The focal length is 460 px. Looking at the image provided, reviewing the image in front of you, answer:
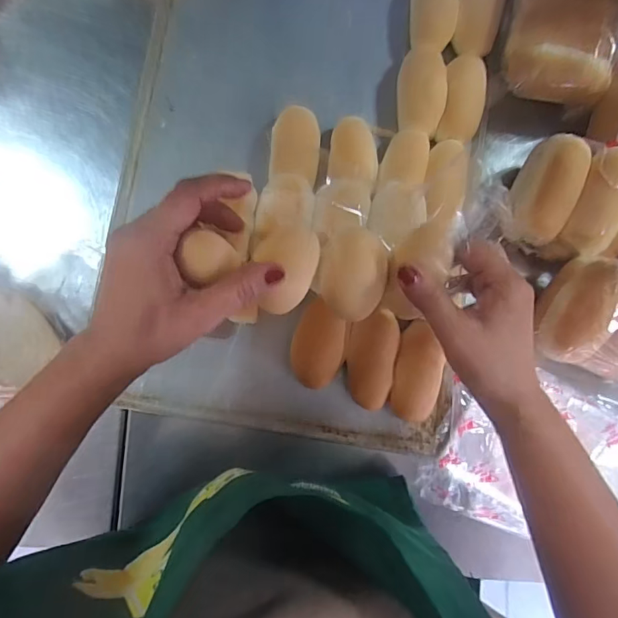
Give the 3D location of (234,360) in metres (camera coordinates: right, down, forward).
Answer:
(-0.068, 0.047, 0.414)

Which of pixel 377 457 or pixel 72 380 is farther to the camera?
pixel 377 457

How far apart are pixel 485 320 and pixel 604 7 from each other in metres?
0.298

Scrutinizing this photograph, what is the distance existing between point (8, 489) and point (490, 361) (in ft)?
0.946

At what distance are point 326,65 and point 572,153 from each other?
23.4 cm

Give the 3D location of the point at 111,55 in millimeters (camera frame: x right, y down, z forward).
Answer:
(-190, -243, 434)

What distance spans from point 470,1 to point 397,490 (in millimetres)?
439

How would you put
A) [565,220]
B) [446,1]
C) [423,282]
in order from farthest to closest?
[446,1] → [565,220] → [423,282]

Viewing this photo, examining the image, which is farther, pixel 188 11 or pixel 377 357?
pixel 188 11

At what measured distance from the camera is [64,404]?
0.861 ft

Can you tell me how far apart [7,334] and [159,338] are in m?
0.191

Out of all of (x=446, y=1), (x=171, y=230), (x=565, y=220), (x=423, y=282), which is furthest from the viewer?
(x=446, y=1)

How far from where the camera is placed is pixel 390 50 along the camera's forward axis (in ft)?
1.458

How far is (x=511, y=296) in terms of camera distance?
29.1cm

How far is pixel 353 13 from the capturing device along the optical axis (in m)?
0.441

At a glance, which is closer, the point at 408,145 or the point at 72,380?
the point at 72,380

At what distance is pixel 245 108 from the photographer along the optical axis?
428 millimetres

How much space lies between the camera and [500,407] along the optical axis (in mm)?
295

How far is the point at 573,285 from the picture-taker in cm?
37.0

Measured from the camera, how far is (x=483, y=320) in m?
0.291

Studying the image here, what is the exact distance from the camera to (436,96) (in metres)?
0.409

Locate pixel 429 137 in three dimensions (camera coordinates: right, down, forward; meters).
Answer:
(0.111, -0.157, 0.421)

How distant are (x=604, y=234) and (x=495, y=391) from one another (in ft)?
0.648
